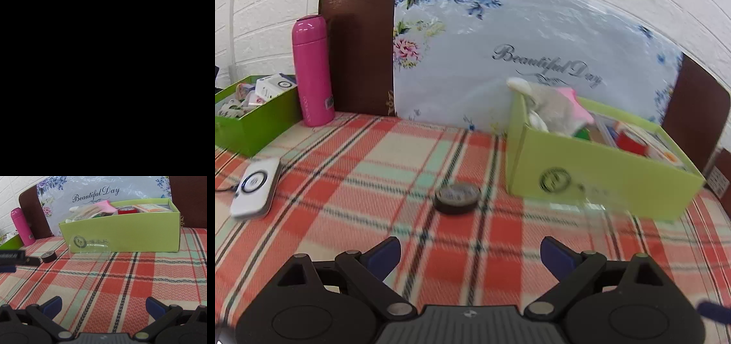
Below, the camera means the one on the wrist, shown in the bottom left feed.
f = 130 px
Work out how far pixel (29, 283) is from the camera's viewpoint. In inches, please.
11.2 inches
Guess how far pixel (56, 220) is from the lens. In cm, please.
50.1 centimeters
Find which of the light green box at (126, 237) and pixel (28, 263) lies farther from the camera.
the light green box at (126, 237)
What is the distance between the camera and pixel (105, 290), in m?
0.217 meters
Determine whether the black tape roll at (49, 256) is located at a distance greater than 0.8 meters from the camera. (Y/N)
N
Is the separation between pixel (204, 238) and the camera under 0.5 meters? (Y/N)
Y
